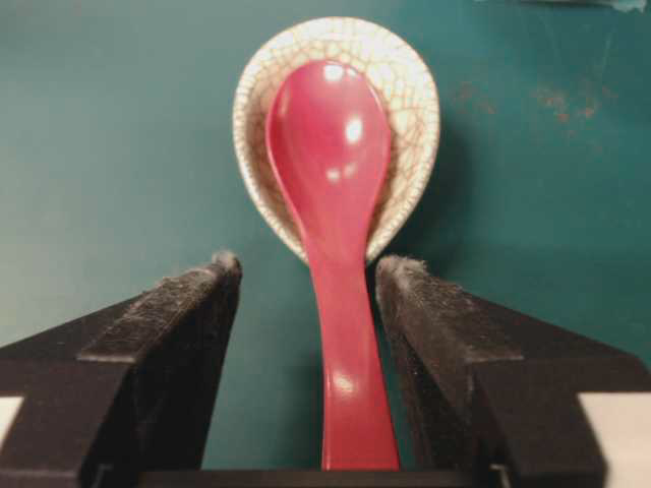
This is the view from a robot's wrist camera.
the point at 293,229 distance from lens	19 centimeters.
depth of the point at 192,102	24 centimeters.
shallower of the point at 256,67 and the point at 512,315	The point at 512,315.
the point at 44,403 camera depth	8 centimeters.
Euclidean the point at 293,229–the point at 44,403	12 centimeters.
